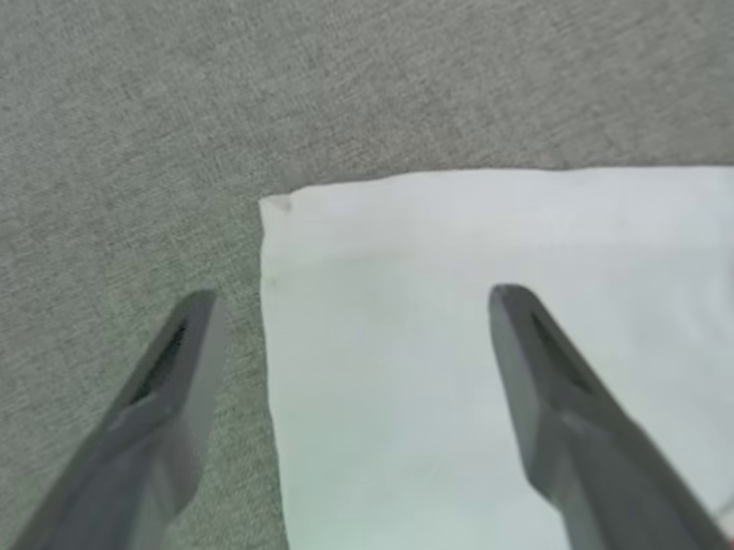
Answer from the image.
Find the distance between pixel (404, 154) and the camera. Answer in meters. About 0.180m
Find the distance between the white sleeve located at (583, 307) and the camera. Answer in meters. About 0.168m
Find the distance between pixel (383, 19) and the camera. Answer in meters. About 0.186m
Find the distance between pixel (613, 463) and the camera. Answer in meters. About 0.073m
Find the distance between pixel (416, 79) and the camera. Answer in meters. About 0.182m
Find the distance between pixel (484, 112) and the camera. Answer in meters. About 0.179m
